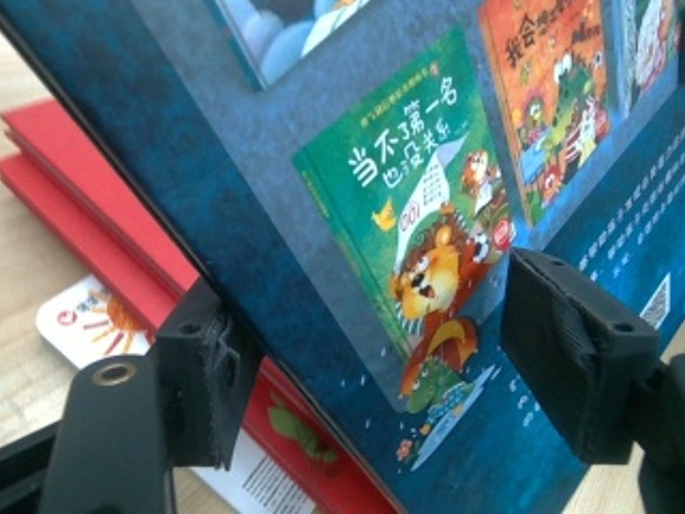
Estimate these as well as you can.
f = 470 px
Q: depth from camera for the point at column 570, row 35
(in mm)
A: 99 mm
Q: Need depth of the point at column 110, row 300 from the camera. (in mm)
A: 187 mm
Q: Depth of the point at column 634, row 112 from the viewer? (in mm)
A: 136 mm
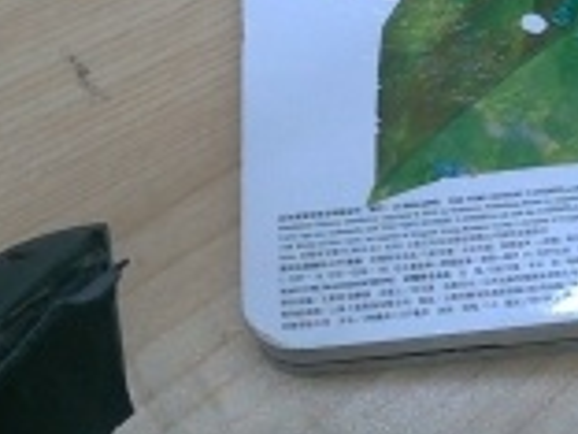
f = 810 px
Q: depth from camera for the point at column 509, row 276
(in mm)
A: 134 mm
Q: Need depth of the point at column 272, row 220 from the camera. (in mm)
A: 146 mm
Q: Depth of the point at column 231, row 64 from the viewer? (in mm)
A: 179 mm
